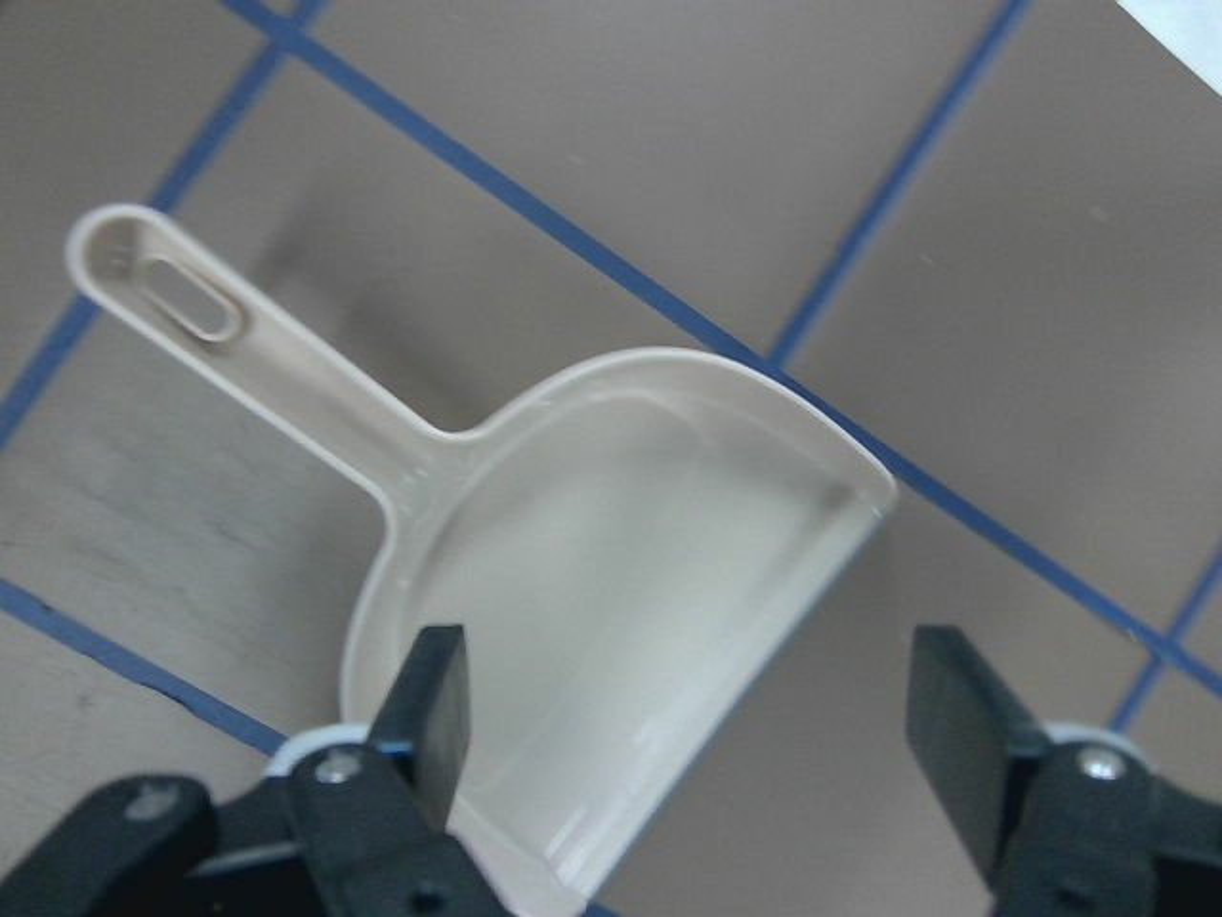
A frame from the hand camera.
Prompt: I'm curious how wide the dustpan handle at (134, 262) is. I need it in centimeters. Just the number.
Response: 3.6

